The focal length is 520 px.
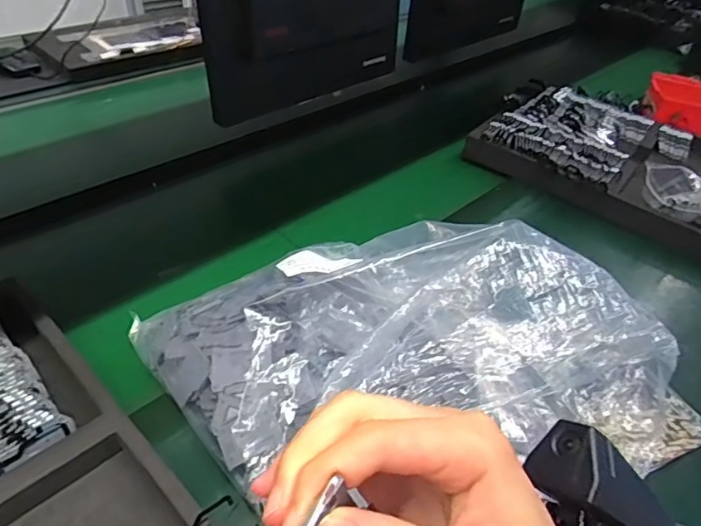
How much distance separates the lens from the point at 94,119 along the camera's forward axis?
93.3 centimetres

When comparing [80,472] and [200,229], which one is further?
[200,229]

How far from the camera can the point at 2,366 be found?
0.421m

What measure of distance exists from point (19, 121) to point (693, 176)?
1014 millimetres

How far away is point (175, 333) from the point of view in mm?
457

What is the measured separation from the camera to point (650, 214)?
67.7 centimetres

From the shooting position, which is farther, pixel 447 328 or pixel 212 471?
pixel 212 471

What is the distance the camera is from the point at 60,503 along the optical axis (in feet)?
1.204

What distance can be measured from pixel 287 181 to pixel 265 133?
0.337 feet

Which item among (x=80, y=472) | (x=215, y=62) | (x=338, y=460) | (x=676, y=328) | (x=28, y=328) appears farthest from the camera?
(x=215, y=62)

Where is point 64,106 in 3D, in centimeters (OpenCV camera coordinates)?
(-49.0, -26.8, 90.7)

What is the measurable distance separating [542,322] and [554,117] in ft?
1.999

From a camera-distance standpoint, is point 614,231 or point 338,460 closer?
point 338,460

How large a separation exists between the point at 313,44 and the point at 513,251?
0.564 metres

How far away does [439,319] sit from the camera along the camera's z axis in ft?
1.079

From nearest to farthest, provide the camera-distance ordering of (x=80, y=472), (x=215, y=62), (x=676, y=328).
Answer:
(x=80, y=472), (x=676, y=328), (x=215, y=62)

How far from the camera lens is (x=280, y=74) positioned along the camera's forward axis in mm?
746

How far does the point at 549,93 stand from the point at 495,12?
0.260m

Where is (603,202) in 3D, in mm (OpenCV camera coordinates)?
(341, -82, 698)

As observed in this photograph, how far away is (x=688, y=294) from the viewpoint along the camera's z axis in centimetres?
62.6

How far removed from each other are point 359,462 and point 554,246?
0.849 ft

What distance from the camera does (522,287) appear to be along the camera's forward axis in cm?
33.3

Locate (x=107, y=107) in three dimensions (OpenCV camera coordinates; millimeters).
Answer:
(-431, -276, 938)
